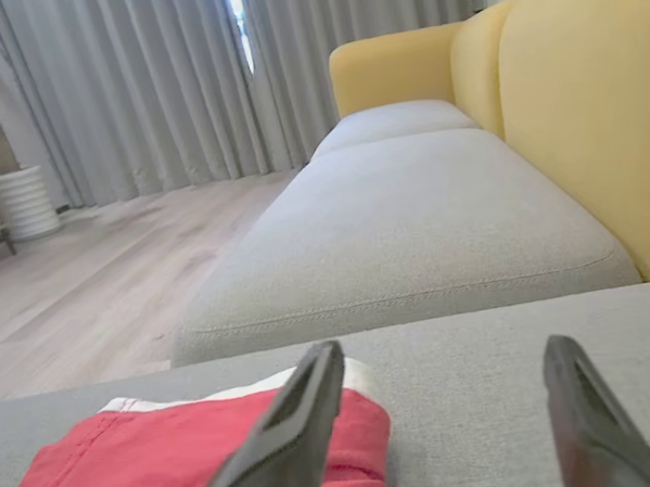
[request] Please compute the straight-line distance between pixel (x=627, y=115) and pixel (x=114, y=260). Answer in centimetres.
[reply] 223
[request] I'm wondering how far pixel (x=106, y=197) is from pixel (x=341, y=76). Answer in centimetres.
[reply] 205
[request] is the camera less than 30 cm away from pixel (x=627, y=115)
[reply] no
